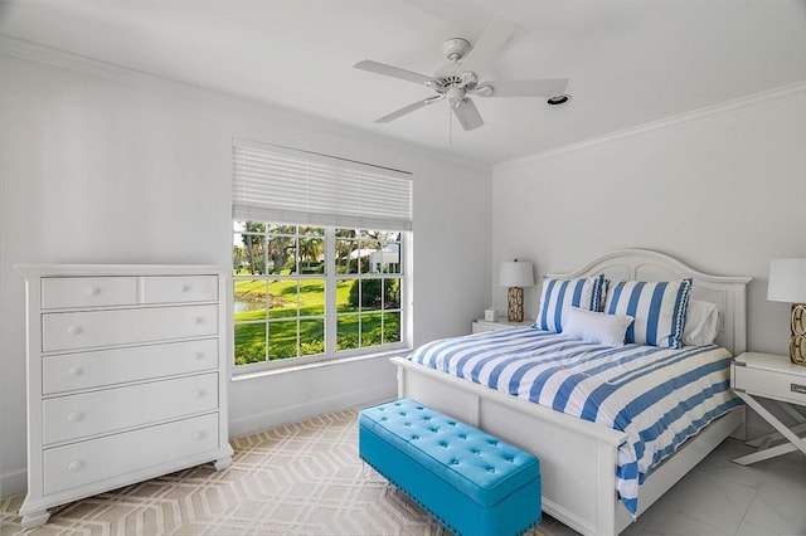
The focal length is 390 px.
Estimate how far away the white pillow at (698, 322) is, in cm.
295.3
